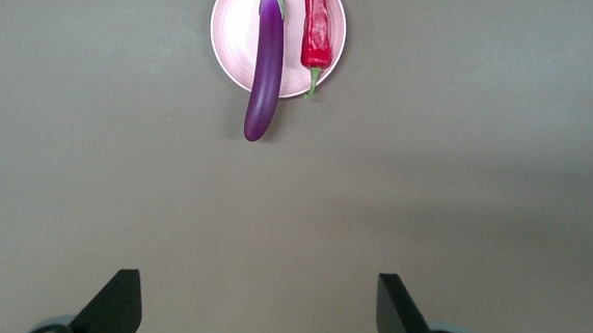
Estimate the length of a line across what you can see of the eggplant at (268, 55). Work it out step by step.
Actual size: about 3.6 cm
Edge pixels: (257, 54), (283, 57)
Apparent size = sqrt((283 - 257)^2 + (57 - 54)^2) = 26 px
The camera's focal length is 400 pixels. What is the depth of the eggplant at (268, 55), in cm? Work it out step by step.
Distance = focal length * actual size / apparent size = 400 * 3.6 / 26 = 55.4 cm
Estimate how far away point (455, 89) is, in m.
0.613
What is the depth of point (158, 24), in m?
0.614
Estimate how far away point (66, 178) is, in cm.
65.2
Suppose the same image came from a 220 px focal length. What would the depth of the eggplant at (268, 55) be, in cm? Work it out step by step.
Distance = focal length * actual size / apparent size = 220 * 3.6 / 26 = 30.5 cm
